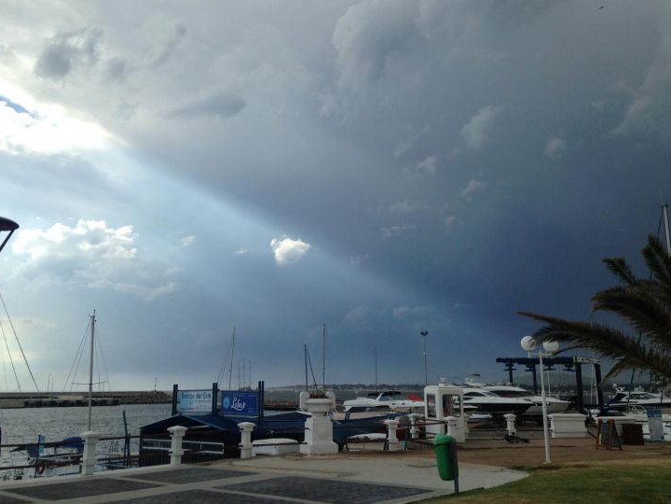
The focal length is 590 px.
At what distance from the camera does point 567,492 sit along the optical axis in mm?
11427

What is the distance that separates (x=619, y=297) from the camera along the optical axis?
1234cm

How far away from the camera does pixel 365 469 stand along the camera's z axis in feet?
54.6

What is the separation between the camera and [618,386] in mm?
73794

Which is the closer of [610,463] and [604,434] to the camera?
[610,463]

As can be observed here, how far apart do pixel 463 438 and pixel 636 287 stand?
1436 cm

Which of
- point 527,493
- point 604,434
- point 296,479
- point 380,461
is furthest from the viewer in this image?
point 604,434

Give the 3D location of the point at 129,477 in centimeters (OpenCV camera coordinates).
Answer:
(-560, 610, 1589)

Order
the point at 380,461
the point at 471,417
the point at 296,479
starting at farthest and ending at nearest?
the point at 471,417, the point at 380,461, the point at 296,479

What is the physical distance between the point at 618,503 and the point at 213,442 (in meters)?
17.1

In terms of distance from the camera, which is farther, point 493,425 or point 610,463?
point 493,425

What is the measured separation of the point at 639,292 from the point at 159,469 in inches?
547

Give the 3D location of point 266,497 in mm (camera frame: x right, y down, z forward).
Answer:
(-1438, 5069, 12149)

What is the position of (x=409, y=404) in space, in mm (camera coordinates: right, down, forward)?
(6607, 13596, 52375)

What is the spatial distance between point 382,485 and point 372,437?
1986 centimetres

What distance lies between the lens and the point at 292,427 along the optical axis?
93.1ft

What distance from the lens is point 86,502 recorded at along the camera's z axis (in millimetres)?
12108

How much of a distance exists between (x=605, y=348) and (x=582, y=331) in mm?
608

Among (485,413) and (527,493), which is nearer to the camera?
(527,493)

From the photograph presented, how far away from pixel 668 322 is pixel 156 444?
69.6 feet

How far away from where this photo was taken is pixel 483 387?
46993 millimetres

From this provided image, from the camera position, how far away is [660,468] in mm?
15392

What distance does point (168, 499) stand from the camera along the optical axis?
12069 millimetres
